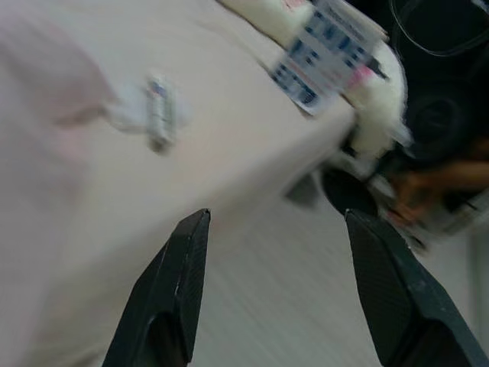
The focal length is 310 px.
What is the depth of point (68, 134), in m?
0.310
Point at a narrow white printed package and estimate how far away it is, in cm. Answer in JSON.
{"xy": [338, 38], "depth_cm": 56.3}
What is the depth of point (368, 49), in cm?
55.3
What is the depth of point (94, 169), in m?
0.304
